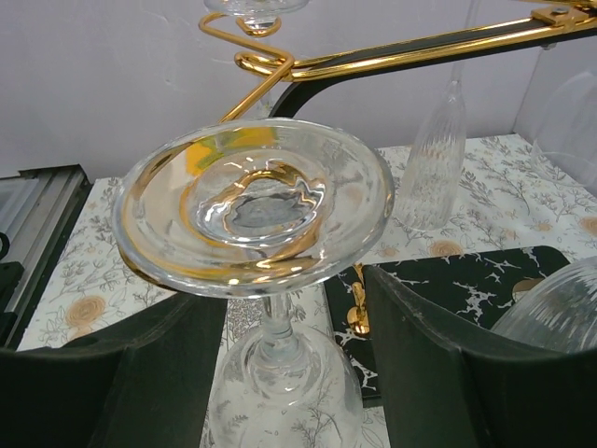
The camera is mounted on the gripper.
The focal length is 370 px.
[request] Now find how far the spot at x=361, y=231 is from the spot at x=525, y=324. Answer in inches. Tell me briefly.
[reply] From the spot at x=525, y=324 to the spot at x=361, y=231 it is 6.2 inches.
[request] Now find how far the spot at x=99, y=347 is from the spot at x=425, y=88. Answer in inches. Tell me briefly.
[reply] From the spot at x=425, y=88 to the spot at x=99, y=347 it is 24.8 inches.
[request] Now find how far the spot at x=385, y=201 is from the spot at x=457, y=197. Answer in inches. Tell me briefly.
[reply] From the spot at x=457, y=197 to the spot at x=385, y=201 it is 18.2 inches.
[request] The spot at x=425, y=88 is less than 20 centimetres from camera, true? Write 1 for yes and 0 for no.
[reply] 0
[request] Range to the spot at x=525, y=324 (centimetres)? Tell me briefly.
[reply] Looking through the camera, the spot at x=525, y=324 is about 18.8 centimetres away.
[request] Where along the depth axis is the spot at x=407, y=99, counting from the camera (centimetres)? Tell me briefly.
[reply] The range from the camera to the spot at x=407, y=99 is 60.4 centimetres.
